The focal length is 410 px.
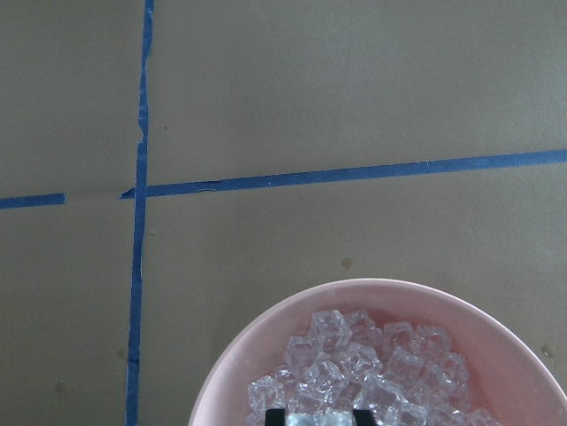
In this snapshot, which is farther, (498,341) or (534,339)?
(534,339)

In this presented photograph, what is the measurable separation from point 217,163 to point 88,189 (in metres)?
0.120

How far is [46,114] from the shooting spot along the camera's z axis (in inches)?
15.33

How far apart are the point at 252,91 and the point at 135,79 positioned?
0.371ft

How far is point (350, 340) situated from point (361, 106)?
0.192 metres

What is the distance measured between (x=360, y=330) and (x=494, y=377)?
0.269 ft

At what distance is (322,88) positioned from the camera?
35.6 centimetres

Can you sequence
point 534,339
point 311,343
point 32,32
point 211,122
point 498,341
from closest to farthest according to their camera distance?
point 498,341 < point 311,343 < point 534,339 < point 211,122 < point 32,32

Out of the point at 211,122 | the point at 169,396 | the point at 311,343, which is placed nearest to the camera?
the point at 311,343

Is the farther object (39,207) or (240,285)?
(39,207)

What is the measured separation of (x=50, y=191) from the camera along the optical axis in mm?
371

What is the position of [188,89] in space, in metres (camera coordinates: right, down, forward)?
(-0.088, -0.112, 0.374)

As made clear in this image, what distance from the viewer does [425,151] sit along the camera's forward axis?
0.332 meters

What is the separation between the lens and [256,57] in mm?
371

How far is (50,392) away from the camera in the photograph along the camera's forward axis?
0.333 meters

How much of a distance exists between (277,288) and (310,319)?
0.066 metres

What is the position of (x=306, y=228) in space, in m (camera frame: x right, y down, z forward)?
(0.017, 0.014, 0.333)

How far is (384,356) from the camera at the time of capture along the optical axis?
0.872 ft

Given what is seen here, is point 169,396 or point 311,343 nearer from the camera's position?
point 311,343

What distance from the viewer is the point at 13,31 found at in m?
0.417

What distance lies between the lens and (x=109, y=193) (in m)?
0.363

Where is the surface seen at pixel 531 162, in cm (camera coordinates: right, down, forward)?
(19.2, -3.8, 31.9)
